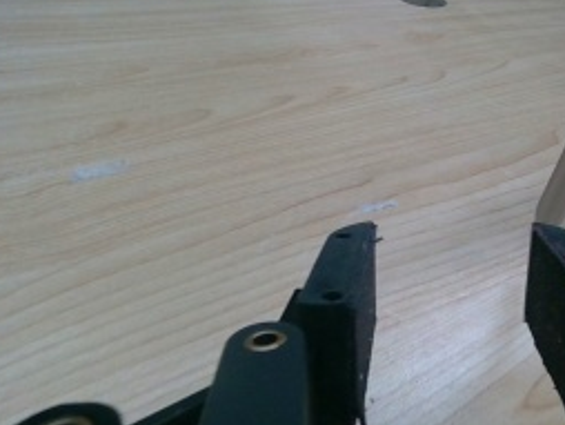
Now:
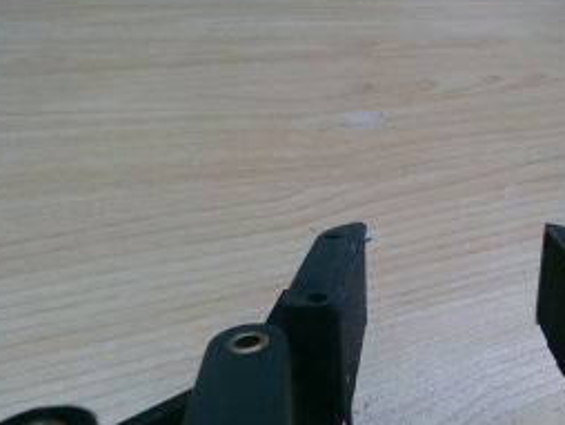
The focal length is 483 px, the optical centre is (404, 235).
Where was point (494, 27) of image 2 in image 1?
[302, 36]
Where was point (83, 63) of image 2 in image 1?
out of view
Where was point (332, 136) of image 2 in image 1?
[44, 200]
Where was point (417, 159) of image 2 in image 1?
[155, 216]
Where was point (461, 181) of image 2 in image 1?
[206, 239]
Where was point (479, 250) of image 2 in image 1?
[204, 335]
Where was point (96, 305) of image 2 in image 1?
out of view
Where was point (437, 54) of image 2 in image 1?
[221, 75]
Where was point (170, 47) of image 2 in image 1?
out of view
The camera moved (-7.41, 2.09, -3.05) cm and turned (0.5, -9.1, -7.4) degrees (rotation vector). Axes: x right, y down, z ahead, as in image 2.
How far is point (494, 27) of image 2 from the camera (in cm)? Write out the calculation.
Same point in image 1: (302, 36)
Lens distortion: small
With the camera's turn undone = (302, 36) rotated by (-0.5, 9.1, 7.4) degrees = (406, 38)
Parallax in x = 406 − 494 = -88 px
Pixels from centre = 406 − 404 = 2 px
Depth = (focal length × move right − pixels from centre × move ahead) / parallax = (483 × (-7.41) − 2 × (-3.05)) / (-88) = (-3579.03 − (-6.1)) / (-88) = -3572.93 / (-88) = 40.6 cm
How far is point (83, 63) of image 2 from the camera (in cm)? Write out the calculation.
Same point in image 1: out of view, so can't triangulate
Depth ≈ 26.8 cm
